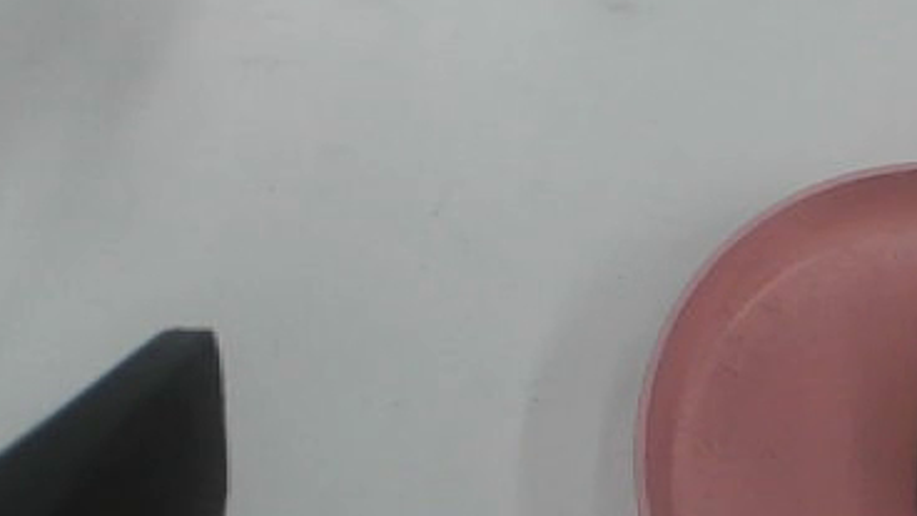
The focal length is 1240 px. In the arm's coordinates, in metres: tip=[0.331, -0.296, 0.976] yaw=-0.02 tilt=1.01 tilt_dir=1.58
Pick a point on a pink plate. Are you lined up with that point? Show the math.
Pink plate: at (803, 415)
Where the gripper would land if lowered vertically: below the picture
Error right in the picture ≈ 0.061 m
Error up in the picture ≈ 0.098 m
Picture right, in the arm's axes = (cos(yaw), sin(yaw)) = (cos(-0.02), sin(-0.02)) = (1.000, -0.020)
Picture up, in the arm's axes = (-sin(yaw), cos(yaw)) = (0.020, 1.000)
Move = error right · picture right + error up · picture up = 0.061 · (1.000, -0.020) + 0.098 · (0.020, 1.000) = (0.063, 0.097) m
Target = tip + move = (0.331, -0.296) + (0.063, 0.097) = (0.394, -0.199) m
Length of the move = √(0.063² + 0.097²) = 0.116 m
Lined up (within 0.02 m)? 0.116 ≥ 0.02, so no
